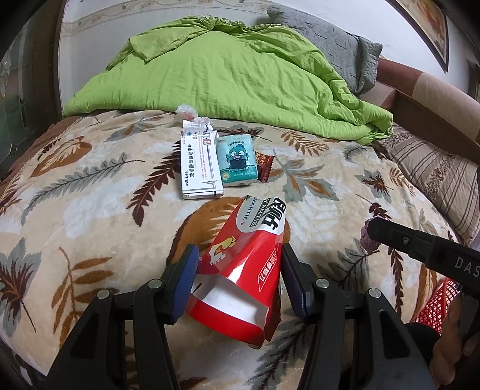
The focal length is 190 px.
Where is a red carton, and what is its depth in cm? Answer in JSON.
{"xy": [234, 298], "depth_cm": 8.3}
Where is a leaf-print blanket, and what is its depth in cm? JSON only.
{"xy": [94, 213], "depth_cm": 17.5}
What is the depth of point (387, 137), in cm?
56.0
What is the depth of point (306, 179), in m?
0.321
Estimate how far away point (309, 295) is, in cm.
7.1
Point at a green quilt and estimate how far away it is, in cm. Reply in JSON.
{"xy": [264, 73], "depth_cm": 53.6}
